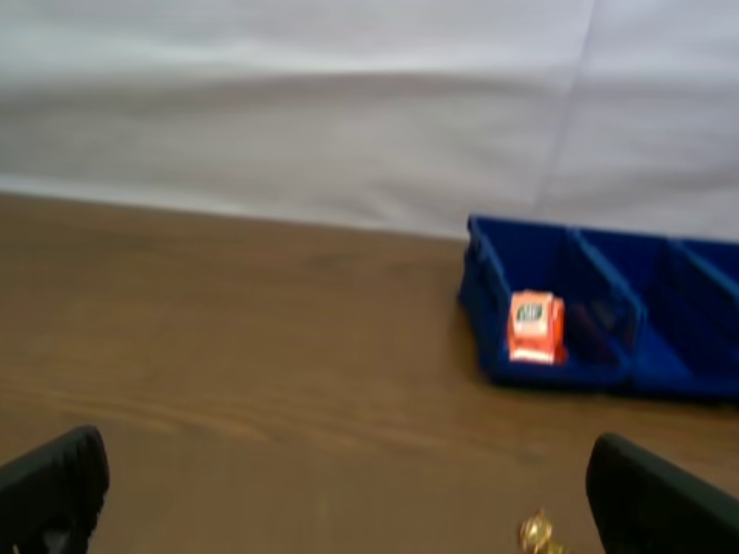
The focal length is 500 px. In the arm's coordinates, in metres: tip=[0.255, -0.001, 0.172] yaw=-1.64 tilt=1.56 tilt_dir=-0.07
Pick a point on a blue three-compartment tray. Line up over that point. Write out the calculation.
Blue three-compartment tray: at (702, 320)
Spot straight below the gripper: below the image
Offset right in the image: about 0.301 m
Offset up in the image: about 0.298 m
Image right, in the arm's axes = (cos(yaw), sin(yaw)) = (cos(-1.64), sin(-1.64)) = (-0.069, -0.998)
Image up, in the arm's axes = (-sin(yaw), cos(yaw)) = (0.998, -0.069)
Move = offset right * image right + offset up * image up = 0.301 * (-0.069, -0.998) + 0.298 * (0.998, -0.069) = (0.277, -0.321) m
Target = tip + move = (0.255, -0.001) + (0.277, -0.321) = (0.532, -0.322) m
Length of the move = sqrt(0.277^2 + (-0.321)^2) = 0.424 m
Lined up before the move (within 0.02 m)? 0.424 >= 0.02, so no
